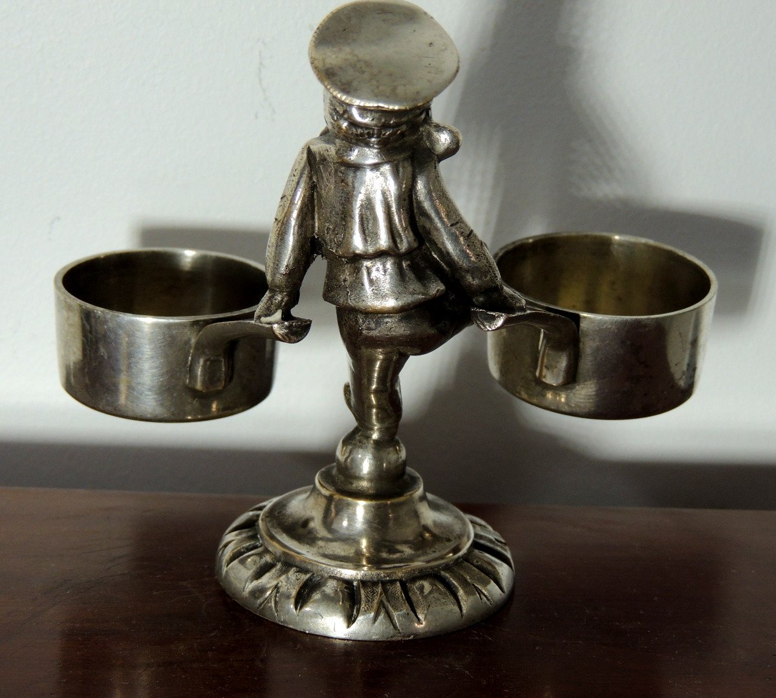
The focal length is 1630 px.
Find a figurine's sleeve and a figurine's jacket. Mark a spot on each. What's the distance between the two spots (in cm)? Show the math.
Figurine's sleeve: pixel (291, 230), depth: about 28.8 cm
Figurine's jacket: pixel (376, 225), depth: about 28.1 cm
Offset in the image plane: about 1.5 cm
Depth offset = 28.8 - 28.1 = 0.7 cm
Distance = sqrt(offset in the image plane^2 + depth offset^2) = sqrt(1.5^2 + 0.7^2) = 1.7 cm
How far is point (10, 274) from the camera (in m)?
0.373
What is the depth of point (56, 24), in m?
0.349
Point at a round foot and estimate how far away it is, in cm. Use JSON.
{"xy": [365, 597], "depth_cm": 29.9}
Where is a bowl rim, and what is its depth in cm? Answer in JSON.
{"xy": [612, 236], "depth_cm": 33.8}
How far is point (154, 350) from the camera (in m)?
0.302
